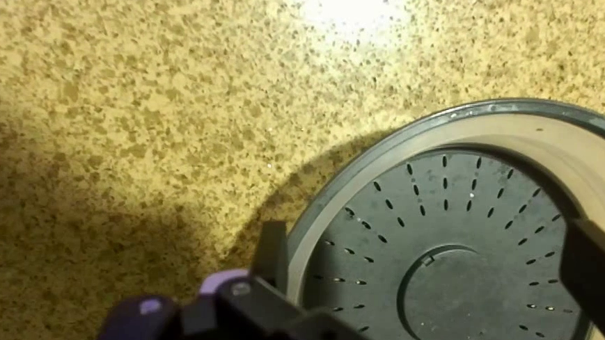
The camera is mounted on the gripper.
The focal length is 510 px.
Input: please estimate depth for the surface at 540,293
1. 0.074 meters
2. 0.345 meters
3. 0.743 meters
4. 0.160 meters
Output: 2
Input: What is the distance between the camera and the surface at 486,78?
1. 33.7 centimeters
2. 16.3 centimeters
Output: 1
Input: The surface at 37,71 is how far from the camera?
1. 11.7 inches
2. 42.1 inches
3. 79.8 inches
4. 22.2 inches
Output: 1
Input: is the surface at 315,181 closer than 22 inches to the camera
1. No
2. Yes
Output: 2
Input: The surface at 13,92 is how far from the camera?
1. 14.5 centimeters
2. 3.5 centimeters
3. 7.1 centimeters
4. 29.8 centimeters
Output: 4
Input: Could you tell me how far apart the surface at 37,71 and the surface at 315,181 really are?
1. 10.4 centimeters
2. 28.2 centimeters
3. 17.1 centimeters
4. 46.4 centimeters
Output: 3
